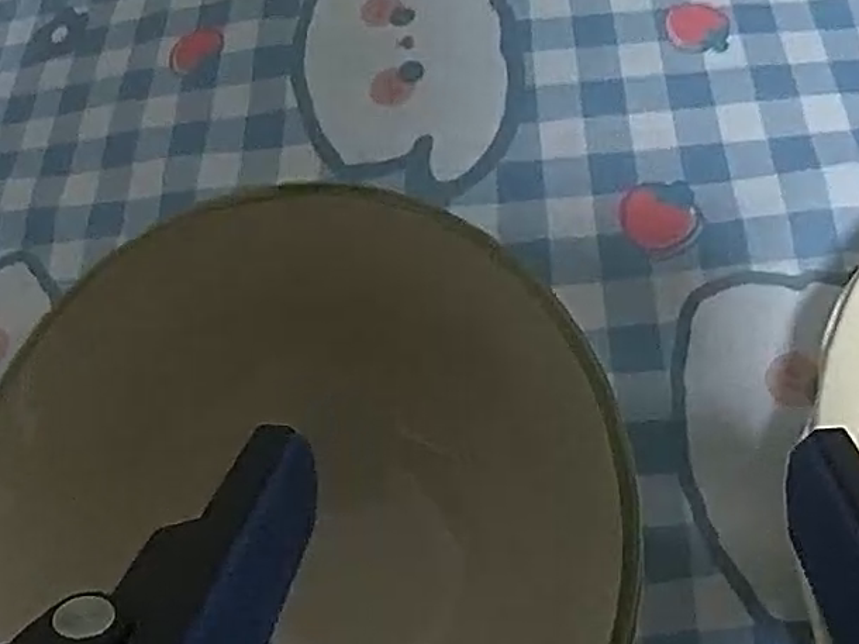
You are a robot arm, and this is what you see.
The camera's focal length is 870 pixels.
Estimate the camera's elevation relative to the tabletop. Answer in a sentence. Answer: The camera is at 9 inches.
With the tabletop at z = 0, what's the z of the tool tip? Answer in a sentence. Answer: I'd estimate 4 inches.
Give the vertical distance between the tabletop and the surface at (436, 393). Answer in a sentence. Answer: Its height is 4 inches.
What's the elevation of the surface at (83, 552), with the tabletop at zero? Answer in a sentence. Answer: It's 3 inches up.
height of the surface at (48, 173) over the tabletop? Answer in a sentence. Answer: It's 0 inches up.
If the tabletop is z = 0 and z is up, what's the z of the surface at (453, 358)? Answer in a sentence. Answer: Its height is 4 inches.
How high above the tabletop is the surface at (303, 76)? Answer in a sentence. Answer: It's 0 inches up.
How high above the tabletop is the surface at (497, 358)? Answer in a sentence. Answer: Its height is 4 inches.
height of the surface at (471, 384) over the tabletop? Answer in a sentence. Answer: It's 4 inches up.
